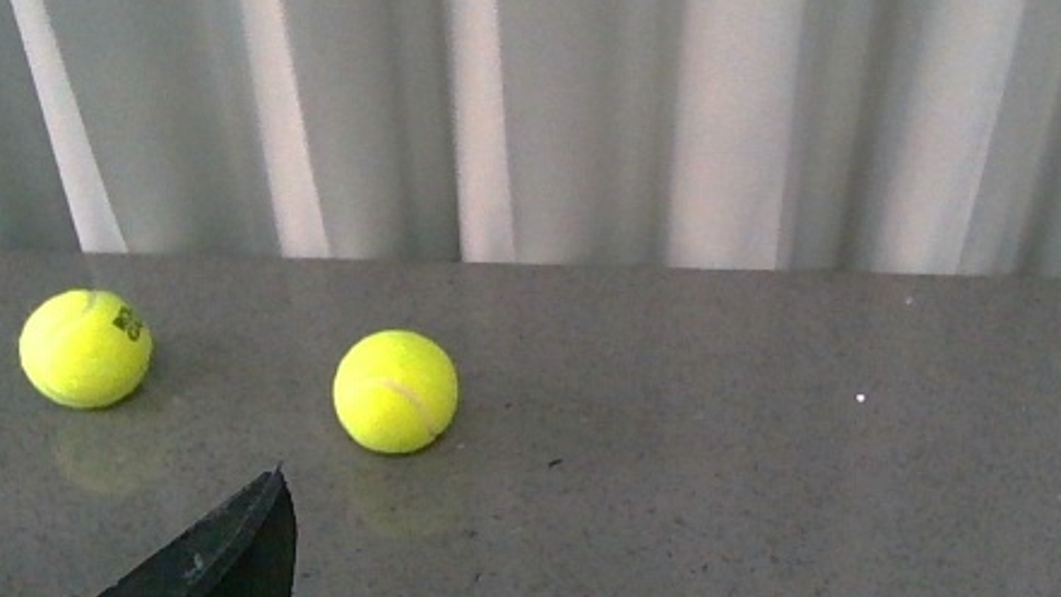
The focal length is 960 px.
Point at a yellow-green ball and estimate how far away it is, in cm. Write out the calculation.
Position in the image: (83, 345)
Opposite edges: (49, 299), (120, 399)
Span in the image = √((120 − 49)² + (399 − 299)²) = 123 px
True span ≈ 7.0 cm
Distance = focal length × true span ÷ span in the image = 960 × 7.0 ÷ 123 = 54.6 cm
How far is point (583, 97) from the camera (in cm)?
68.2
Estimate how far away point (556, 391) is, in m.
0.586
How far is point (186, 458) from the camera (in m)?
0.526
